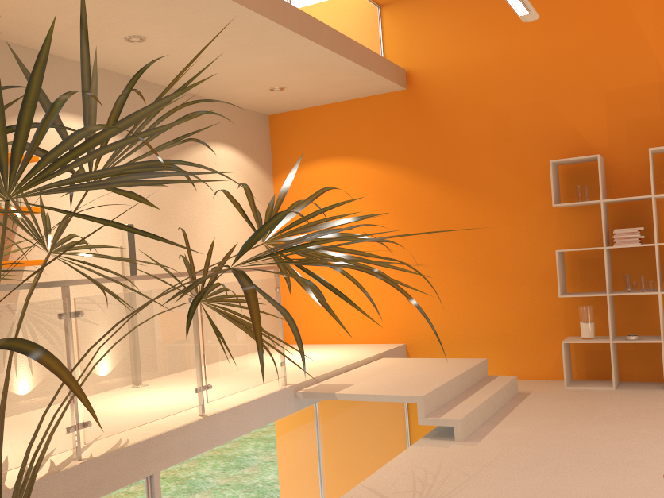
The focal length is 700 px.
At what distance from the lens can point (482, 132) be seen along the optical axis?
688cm

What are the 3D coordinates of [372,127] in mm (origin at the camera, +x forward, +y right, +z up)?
(7407, 427, 1269)

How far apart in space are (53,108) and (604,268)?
5822 mm

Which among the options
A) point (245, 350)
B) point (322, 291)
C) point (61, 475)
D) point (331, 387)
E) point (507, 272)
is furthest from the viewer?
point (322, 291)

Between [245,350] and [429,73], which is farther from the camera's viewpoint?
[429,73]

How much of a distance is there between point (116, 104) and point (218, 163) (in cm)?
512

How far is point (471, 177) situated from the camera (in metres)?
6.94

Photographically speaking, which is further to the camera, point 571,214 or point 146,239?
point 571,214

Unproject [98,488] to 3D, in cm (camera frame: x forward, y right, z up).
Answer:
(348, -117, -120)

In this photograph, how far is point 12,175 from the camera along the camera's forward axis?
1.60 metres

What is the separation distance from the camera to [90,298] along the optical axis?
141 inches

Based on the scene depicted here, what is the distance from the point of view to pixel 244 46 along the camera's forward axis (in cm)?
545

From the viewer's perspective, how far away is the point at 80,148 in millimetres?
1553

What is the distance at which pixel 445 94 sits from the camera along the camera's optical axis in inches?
277

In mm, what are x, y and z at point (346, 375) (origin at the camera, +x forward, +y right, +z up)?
(5831, 122, -1049)

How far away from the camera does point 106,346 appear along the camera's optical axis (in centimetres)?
364

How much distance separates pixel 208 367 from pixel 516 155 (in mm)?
3812

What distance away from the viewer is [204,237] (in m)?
6.78

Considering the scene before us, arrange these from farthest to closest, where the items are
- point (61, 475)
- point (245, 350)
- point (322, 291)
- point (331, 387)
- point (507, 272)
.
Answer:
point (322, 291) > point (507, 272) > point (331, 387) > point (245, 350) > point (61, 475)

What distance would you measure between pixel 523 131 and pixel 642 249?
1.51 meters

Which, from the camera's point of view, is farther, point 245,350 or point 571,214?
point 571,214

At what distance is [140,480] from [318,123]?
15.7ft

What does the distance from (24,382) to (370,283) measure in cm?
464
